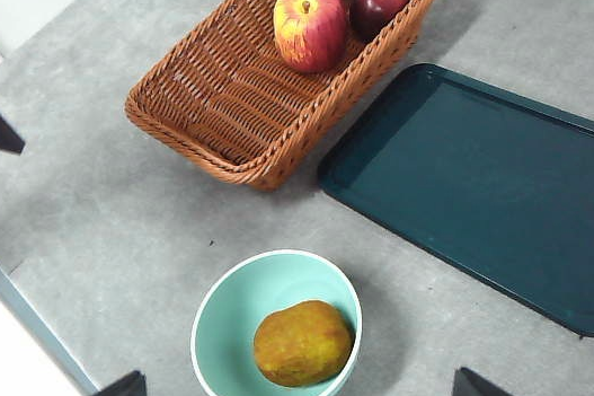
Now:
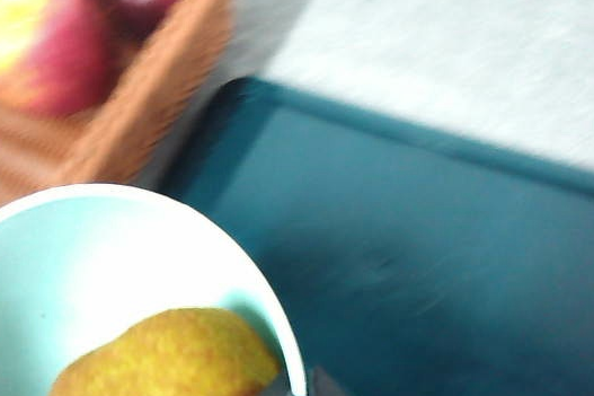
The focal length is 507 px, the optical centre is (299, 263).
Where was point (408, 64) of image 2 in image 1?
[532, 67]
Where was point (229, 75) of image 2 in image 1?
[412, 62]
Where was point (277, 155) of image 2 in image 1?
[436, 110]
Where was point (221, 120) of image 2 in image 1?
[403, 87]
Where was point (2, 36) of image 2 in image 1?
[297, 19]
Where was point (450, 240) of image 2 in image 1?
[539, 166]
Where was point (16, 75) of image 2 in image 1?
[298, 42]
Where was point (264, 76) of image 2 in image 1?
[434, 65]
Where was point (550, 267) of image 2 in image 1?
out of view
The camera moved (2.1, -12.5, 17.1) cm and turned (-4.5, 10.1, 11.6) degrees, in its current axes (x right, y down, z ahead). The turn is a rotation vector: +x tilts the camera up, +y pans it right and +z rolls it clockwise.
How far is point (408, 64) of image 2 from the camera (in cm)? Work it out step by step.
Same point in image 1: (532, 67)
Lens distortion: small
Corrected for the turn = (532, 67) rotated by (4.5, -10.1, -11.6) degrees = (392, -1)
Shift in y = -1 - 64 = -65 px
Pixels from centre = -1 - 263 = -264 px
Depth = (focal length * move down - pixels from centre * move ahead) / shift = (507 * (-12.5) - (-264) * 17.1) / (-65) = (-6337.5 - (-4514.4)) / (-65) = -1823.1 / (-65) = 28.0 cm
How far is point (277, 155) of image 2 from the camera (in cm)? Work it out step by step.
Same point in image 1: (436, 110)
Lens distortion: small
Corrected for the turn = (436, 110) rotated by (4.5, -10.1, -11.6) degrees = (309, 54)
Shift in y = 54 - 155 = -101 px
Pixels from centre = 54 - 263 = -209 px
Depth = (focal length * move down - pixels from centre * move ahead) / shift = (507 * (-12.5) - (-209) * 17.1) / (-101) = (-6337.5 - (-3573.9)) / (-101) = -2763.6 / (-101) = 27.4 cm
